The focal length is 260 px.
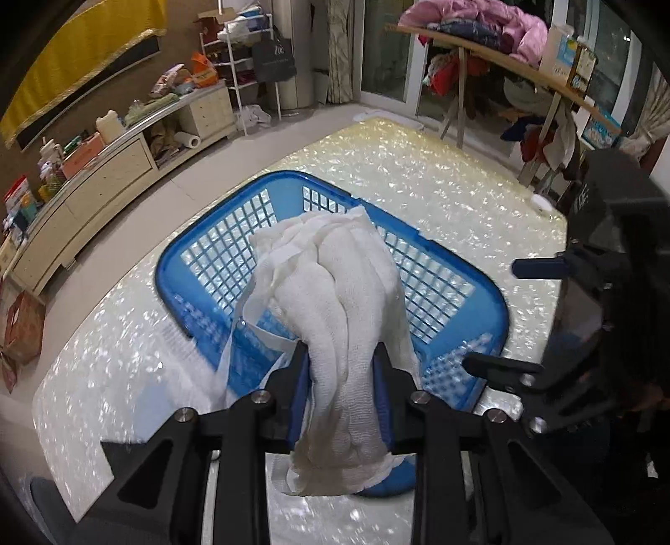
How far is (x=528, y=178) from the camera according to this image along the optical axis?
66.5cm

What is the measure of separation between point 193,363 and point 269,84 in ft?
6.068

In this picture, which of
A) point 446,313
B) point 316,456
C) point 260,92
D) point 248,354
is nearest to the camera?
point 316,456

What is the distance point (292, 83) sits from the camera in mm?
1372

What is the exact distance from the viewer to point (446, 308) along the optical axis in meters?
0.223

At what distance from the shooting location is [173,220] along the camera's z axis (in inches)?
39.74

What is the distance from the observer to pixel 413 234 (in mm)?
202

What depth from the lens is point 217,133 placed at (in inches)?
51.10

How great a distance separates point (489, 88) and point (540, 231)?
1.931 feet

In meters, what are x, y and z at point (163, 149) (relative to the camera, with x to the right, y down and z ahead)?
(-1.098, -0.821, 1.172)

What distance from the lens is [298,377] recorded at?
0.088 metres

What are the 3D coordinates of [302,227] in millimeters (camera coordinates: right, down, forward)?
(-22, -32, 154)

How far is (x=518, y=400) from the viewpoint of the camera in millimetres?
238

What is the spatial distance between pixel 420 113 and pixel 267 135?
3.761 ft

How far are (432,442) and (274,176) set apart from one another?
257 millimetres

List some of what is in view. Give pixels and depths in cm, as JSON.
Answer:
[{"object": "bunched white towel", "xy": [347, 302], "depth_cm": 11.9}, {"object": "blue basket", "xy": [473, 310], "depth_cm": 19.3}]

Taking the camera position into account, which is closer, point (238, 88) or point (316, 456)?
point (316, 456)

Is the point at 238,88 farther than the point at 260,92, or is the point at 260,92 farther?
the point at 260,92
